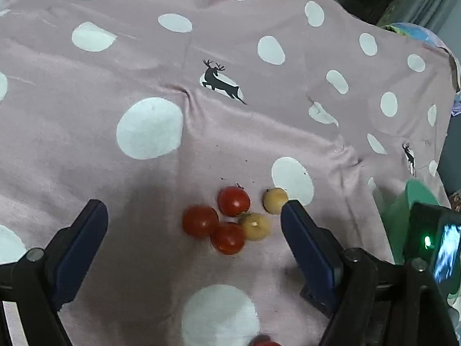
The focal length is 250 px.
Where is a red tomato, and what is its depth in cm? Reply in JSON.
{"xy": [233, 201], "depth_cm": 21.4}
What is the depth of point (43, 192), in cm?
16.8
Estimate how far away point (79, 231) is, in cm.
8.1
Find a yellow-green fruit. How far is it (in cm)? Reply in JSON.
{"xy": [257, 226], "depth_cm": 20.4}
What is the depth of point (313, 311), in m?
0.18
